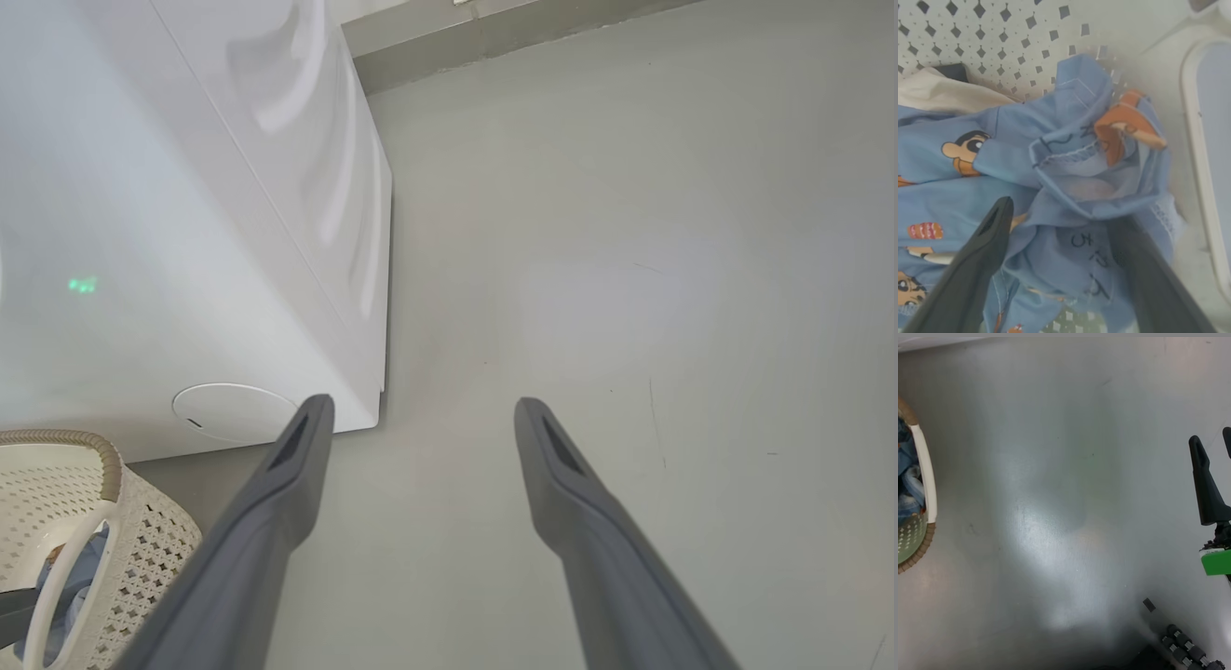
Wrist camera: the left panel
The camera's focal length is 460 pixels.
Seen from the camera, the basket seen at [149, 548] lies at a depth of 31.9 centimeters.
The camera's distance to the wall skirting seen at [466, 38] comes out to 82.4 centimeters.
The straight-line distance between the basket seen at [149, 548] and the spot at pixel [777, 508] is 44.3 centimeters.
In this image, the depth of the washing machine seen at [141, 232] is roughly 22.6 centimeters.
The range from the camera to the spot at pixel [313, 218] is 33.8 centimeters.
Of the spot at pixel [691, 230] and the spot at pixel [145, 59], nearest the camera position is the spot at pixel [145, 59].
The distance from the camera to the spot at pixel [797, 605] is 29.0 centimeters.
